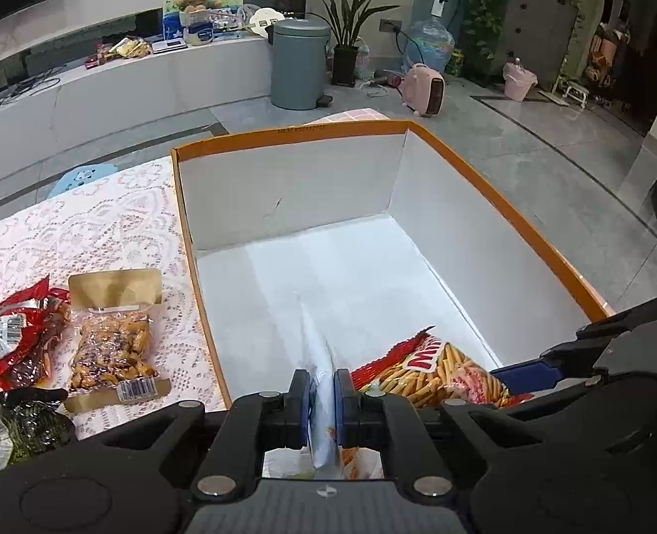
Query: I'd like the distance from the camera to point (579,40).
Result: 248.5 cm
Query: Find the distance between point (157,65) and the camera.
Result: 122.7 cm
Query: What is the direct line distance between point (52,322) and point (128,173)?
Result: 23.8 cm
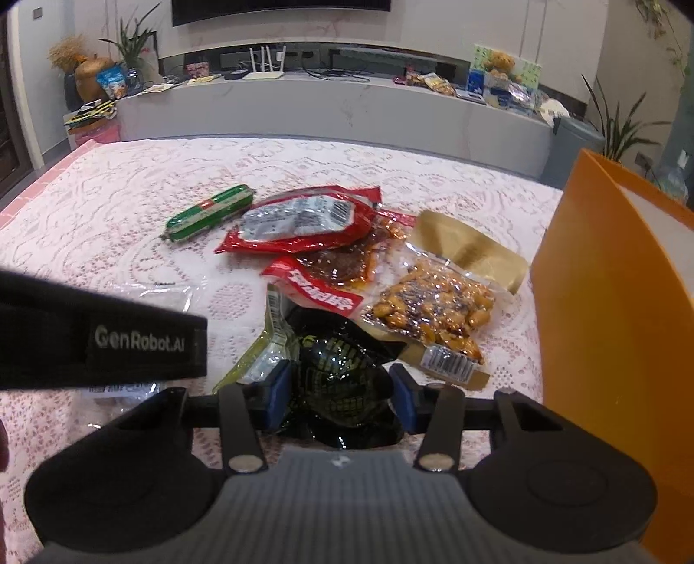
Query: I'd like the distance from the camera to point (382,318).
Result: 18.8 cm
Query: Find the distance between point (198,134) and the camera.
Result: 155.9 cm
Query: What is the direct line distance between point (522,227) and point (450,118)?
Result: 129.0 cm
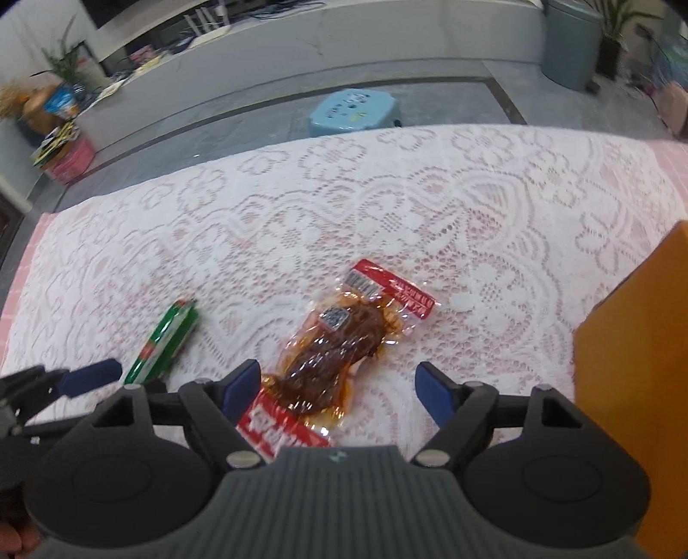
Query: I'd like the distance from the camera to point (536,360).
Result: 15.9 cm
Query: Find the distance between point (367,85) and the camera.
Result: 105.3 cm
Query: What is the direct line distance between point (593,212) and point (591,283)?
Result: 5.9 cm
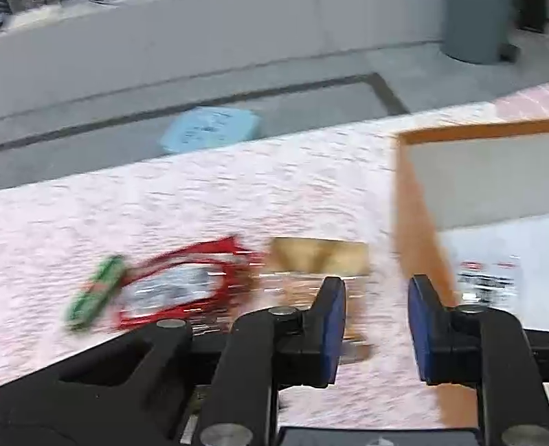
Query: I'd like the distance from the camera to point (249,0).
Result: 157.3 cm
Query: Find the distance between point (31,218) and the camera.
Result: 55.0 cm
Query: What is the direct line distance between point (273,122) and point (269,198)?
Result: 95.3 cm
